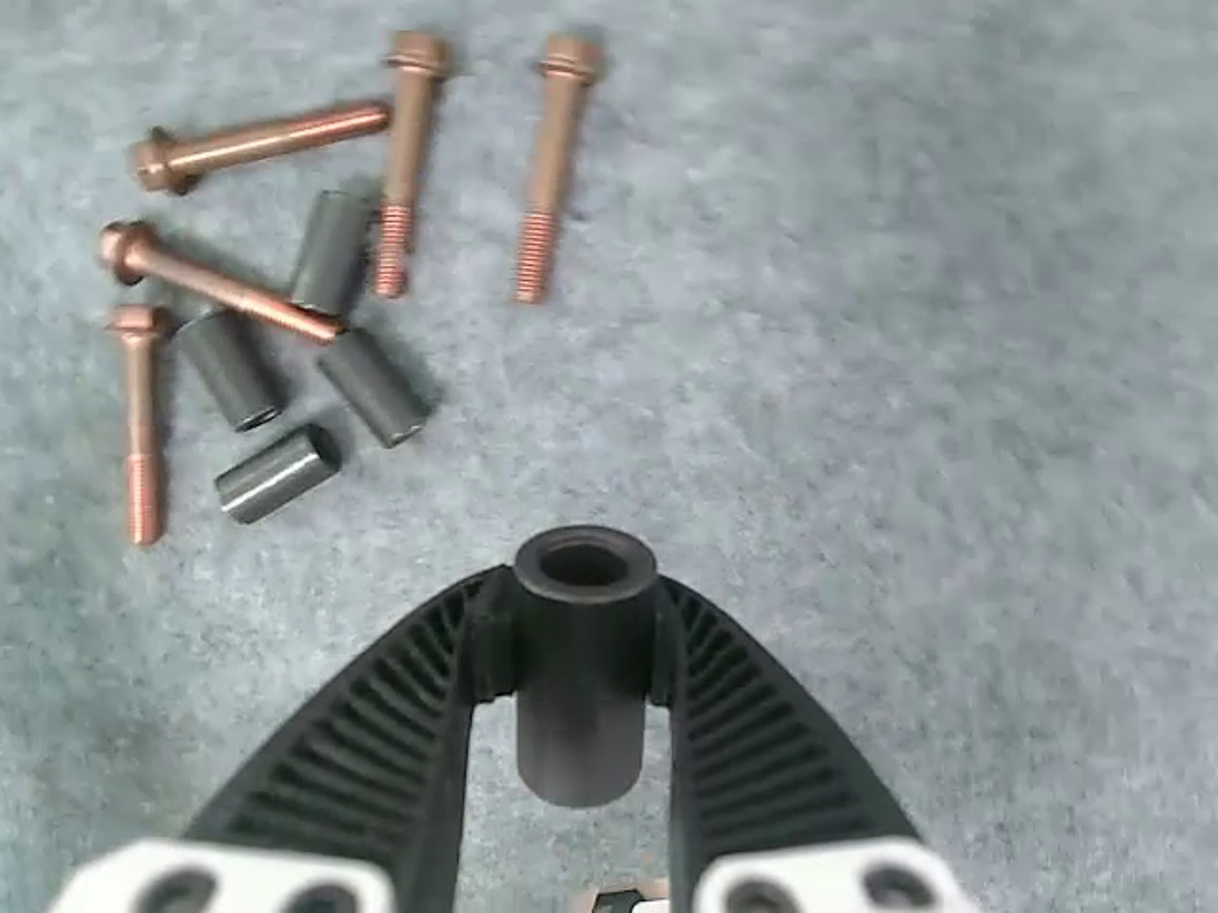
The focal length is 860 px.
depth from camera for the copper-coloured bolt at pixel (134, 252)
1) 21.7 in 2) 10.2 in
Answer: 2)
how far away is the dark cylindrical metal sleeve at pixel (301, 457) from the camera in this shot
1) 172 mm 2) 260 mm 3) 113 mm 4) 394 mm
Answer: 2)
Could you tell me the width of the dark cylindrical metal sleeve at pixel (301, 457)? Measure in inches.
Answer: 0.7 in
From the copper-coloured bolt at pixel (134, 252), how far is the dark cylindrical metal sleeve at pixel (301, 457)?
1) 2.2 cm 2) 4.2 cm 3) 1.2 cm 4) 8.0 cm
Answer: 4)
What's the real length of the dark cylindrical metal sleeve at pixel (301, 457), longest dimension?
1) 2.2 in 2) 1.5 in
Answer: 2)
